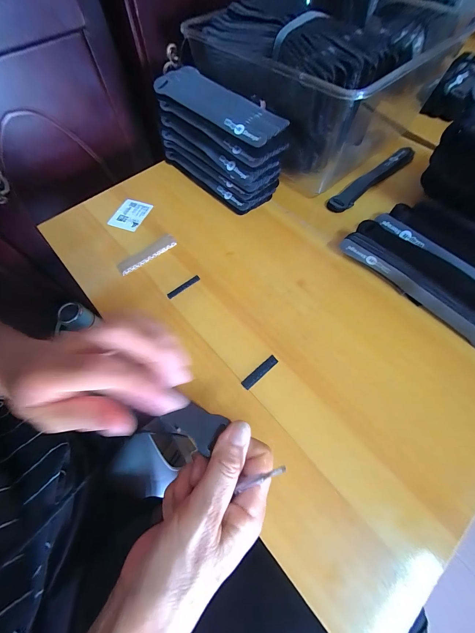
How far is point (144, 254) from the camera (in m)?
0.34
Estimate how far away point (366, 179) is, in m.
0.39
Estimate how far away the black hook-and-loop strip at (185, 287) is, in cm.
32.0
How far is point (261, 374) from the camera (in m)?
0.27
